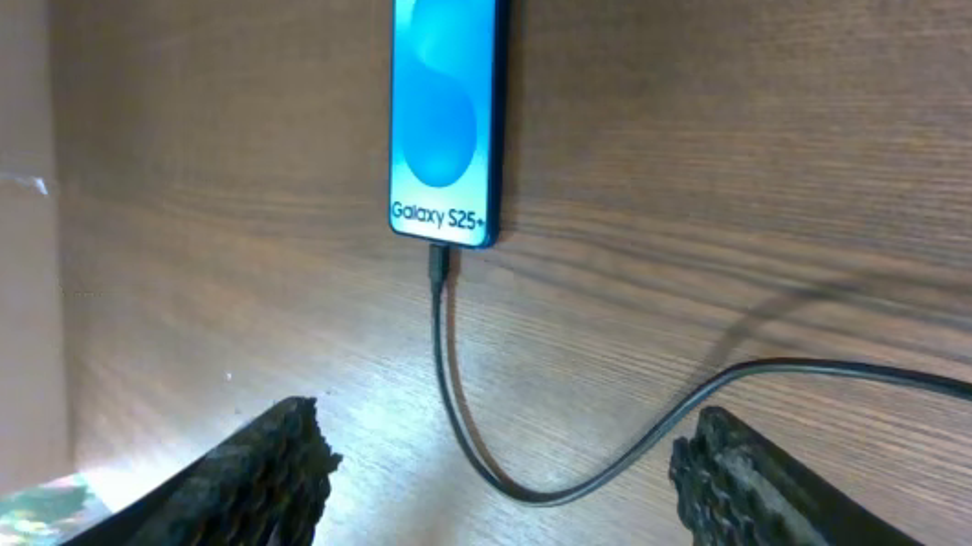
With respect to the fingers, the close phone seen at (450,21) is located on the left.
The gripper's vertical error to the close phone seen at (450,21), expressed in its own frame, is four centimetres up.
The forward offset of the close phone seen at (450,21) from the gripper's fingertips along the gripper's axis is twenty-two centimetres.
